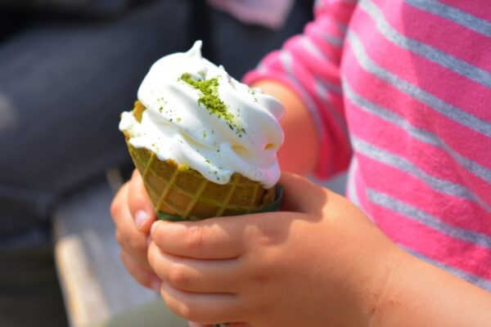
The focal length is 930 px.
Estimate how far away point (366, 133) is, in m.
0.45
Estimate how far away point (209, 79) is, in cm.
38.6
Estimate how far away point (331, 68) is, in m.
0.52
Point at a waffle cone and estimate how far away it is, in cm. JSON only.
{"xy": [195, 187], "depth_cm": 38.2}
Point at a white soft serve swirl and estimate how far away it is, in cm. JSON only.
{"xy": [204, 127], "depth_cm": 37.5}
